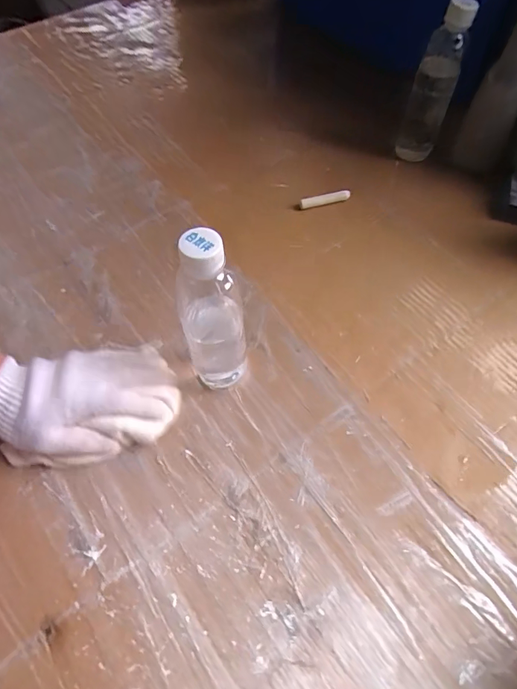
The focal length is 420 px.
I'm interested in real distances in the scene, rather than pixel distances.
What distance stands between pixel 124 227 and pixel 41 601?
442mm

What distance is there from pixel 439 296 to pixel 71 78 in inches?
29.22

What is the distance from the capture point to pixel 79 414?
38.1cm

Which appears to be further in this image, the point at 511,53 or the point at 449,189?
the point at 449,189

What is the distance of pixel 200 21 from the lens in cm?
94.2

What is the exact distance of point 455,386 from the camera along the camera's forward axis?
1.441ft

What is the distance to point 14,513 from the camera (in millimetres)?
391

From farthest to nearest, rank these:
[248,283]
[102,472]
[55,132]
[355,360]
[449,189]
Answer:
[55,132] → [449,189] → [248,283] → [355,360] → [102,472]

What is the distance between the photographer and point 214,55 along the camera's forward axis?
1000 millimetres

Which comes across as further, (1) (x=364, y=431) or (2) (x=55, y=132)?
(2) (x=55, y=132)

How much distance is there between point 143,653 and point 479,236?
0.583 meters

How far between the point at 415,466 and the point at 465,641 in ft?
0.478

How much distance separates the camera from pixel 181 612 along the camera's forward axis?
340mm

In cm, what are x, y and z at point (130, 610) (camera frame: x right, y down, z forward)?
(-10.7, 22.4, 34.2)

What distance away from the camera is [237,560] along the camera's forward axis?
0.360 metres

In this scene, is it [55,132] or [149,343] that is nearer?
[149,343]

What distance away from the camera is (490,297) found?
50.3 centimetres

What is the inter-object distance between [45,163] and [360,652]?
73.0cm

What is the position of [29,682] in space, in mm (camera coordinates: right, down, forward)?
(-178, 265, 319)

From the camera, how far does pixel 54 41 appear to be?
2.828 feet

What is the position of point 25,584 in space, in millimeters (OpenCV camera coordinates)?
(-201, 208, 358)

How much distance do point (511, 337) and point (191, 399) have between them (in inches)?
14.51

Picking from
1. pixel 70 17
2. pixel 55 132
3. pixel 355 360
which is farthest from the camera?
pixel 70 17
